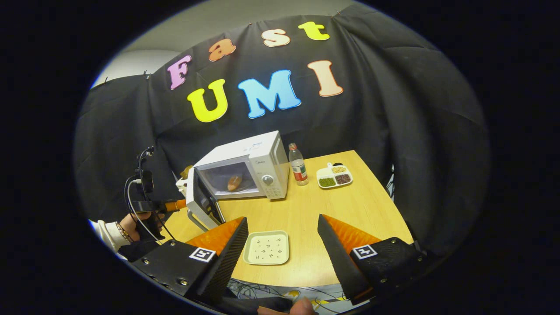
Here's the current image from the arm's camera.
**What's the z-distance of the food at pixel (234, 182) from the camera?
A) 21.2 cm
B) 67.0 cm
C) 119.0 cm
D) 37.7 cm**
B

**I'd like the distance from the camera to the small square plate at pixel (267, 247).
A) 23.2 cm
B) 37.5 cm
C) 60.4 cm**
B

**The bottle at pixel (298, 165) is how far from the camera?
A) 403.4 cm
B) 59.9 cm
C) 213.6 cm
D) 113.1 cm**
B

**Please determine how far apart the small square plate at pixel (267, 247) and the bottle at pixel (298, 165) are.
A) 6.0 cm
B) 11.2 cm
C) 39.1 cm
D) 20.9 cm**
C

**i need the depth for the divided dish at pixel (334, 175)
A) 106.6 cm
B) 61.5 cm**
B

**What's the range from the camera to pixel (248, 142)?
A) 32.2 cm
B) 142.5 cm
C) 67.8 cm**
C

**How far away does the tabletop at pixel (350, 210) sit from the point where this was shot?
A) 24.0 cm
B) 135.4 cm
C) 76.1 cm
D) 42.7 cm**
D

